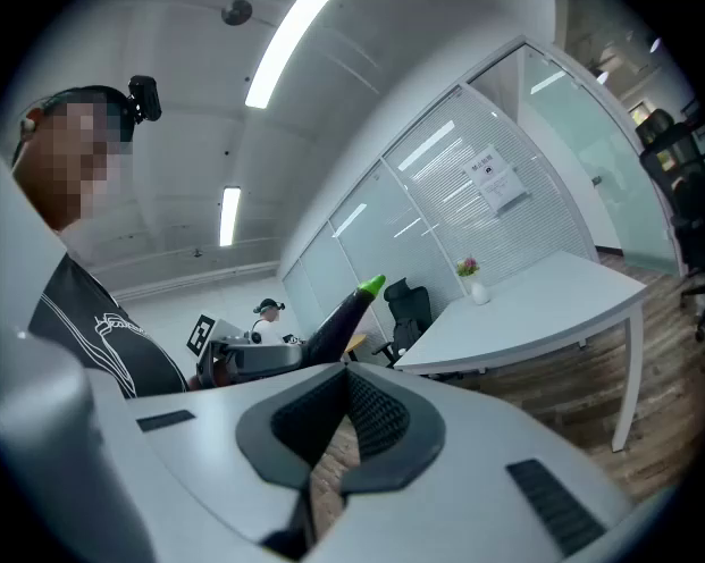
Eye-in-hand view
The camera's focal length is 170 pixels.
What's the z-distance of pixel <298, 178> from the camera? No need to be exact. 2.8 metres
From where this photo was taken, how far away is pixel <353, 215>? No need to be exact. 2.1 metres
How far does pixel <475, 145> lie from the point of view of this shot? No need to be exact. 1.0 metres
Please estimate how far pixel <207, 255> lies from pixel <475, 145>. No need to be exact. 4.9 metres
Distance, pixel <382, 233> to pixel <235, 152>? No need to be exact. 2.5 metres
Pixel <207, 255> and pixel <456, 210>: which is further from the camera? Pixel <207, 255>
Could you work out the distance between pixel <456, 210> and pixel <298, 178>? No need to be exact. 2.8 metres
